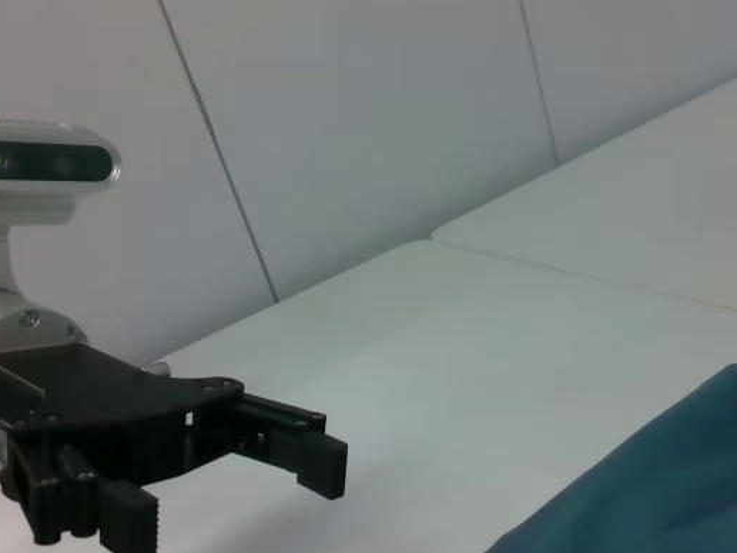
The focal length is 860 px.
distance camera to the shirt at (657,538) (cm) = 39
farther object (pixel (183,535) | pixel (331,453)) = pixel (183,535)
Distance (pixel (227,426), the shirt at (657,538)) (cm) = 20
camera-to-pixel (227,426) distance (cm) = 39
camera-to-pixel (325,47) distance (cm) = 91
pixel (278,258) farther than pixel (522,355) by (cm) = 32
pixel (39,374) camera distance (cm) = 38
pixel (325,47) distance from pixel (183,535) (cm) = 55
